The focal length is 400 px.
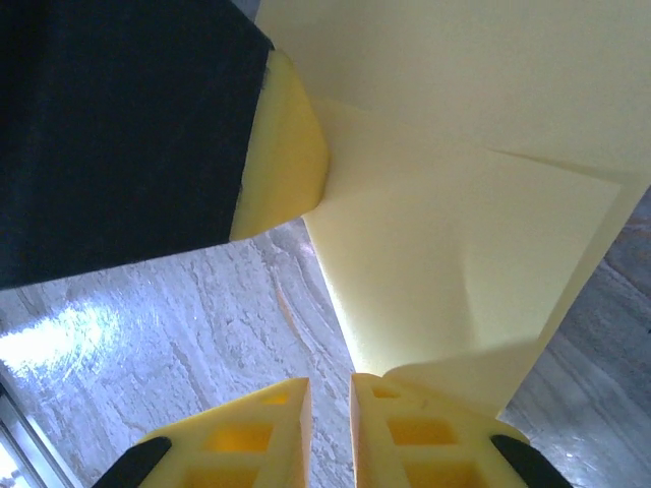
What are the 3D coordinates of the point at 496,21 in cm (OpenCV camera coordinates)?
(3.5, -4.5, 8.0)

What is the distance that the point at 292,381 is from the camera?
0.284 feet

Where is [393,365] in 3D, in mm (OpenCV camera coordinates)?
(17, 32, 104)

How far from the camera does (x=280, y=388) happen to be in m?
0.083

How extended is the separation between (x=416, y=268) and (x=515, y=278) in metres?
0.022

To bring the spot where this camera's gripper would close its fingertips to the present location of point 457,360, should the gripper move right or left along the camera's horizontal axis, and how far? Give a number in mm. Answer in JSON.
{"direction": "right", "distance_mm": 30}

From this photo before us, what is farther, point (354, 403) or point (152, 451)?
point (354, 403)

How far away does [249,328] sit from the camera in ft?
0.426

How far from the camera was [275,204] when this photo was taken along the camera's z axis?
7.8 cm

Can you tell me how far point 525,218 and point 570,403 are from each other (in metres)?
0.042

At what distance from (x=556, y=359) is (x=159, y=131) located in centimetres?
9.0

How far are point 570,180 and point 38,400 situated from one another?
0.902 feet

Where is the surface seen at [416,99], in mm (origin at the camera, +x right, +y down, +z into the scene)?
(21, -33, 91)

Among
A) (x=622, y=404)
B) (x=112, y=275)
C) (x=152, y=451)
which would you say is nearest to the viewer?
(x=152, y=451)

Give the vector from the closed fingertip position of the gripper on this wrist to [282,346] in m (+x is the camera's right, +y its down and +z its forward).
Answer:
(-0.015, -0.004, 0.031)

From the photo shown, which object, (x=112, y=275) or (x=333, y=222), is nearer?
(x=333, y=222)

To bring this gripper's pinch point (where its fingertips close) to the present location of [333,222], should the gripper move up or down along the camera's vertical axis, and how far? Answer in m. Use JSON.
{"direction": "up", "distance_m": 0.041}

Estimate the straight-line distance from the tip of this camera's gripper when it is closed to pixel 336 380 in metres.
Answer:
0.024

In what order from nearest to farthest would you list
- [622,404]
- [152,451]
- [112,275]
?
[152,451], [622,404], [112,275]

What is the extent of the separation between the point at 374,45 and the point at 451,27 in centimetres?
1.8

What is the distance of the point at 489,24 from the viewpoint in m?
0.081

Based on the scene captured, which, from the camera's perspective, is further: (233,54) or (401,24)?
(401,24)

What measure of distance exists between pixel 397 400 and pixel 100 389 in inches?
6.57

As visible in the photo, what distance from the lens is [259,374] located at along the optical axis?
131mm

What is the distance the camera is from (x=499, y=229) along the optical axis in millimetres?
83

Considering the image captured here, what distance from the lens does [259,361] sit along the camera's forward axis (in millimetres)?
130

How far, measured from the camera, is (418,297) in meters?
0.096
